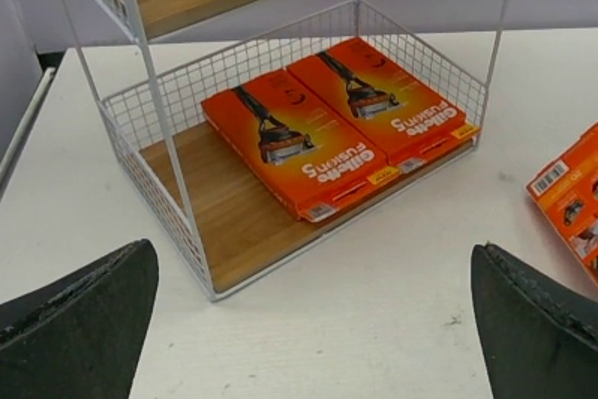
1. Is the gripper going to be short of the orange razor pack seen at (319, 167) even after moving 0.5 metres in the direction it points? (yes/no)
No
